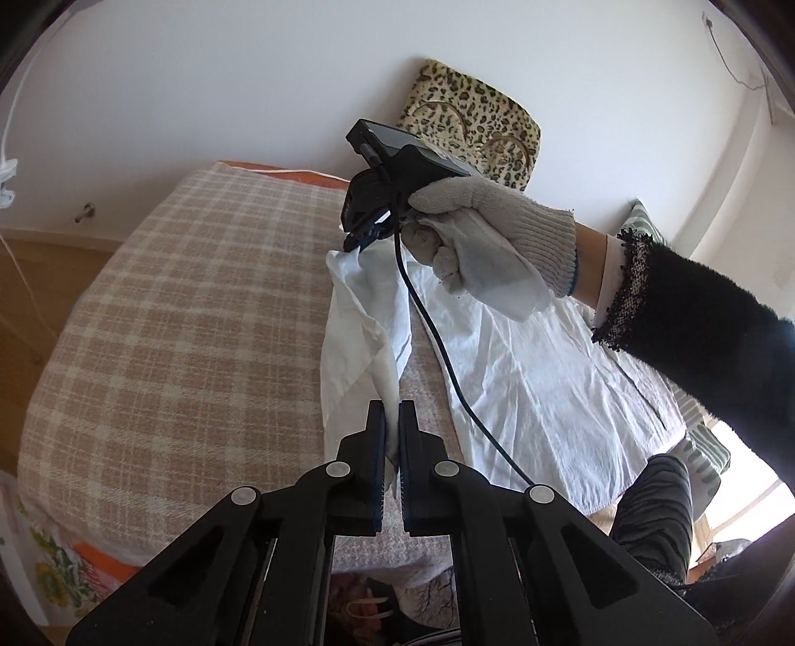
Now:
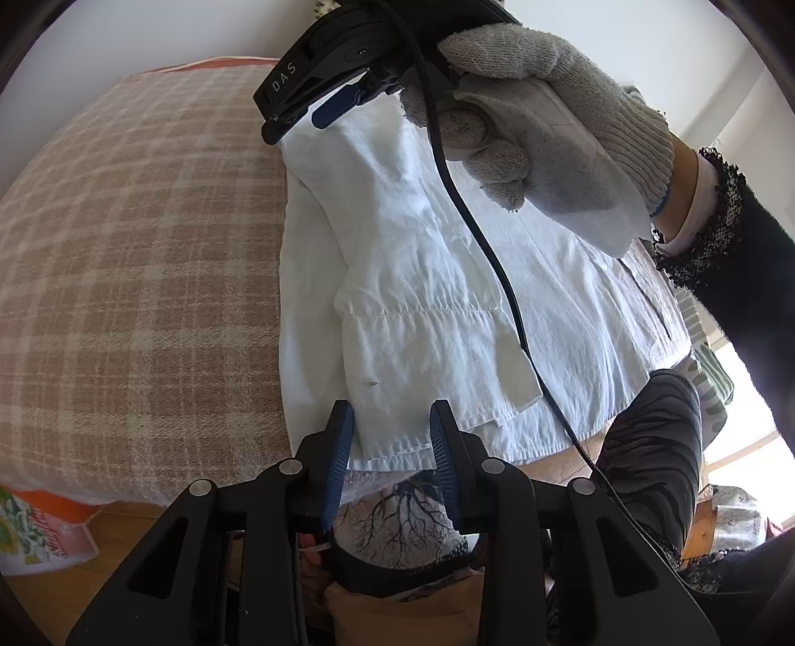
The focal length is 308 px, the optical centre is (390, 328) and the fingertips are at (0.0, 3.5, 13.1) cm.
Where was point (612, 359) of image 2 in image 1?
[621, 453]
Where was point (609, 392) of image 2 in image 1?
[620, 477]
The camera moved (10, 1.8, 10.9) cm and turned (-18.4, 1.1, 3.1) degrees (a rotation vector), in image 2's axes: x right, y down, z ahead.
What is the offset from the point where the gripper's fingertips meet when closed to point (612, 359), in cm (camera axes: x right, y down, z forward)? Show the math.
Same point in image 1: (621, 453)
Lens distortion: too large to triangulate
Estimated depth ≈ 22.1 cm
Right of the camera ≈ 19.9 cm
Down from the camera ≈ 2.7 cm
Offset = (right, down, depth) − fingertips = (19.9, 2.7, 22.1) − (0.0, 3.5, 13.1) = (19.9, -0.8, 9.0) cm
Between the fingers? no
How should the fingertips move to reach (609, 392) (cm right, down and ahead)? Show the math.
Same point in image 1: (620, 477)
Lens distortion: too large to triangulate
Estimated depth ≈ 20.4 cm
Right of the camera ≈ 18.3 cm
Down from the camera ≈ 5.3 cm
Offset = (right, down, depth) − fingertips = (18.3, 5.3, 20.4) − (0.0, 3.5, 13.1) = (18.3, 1.8, 7.3) cm
Between the fingers? no
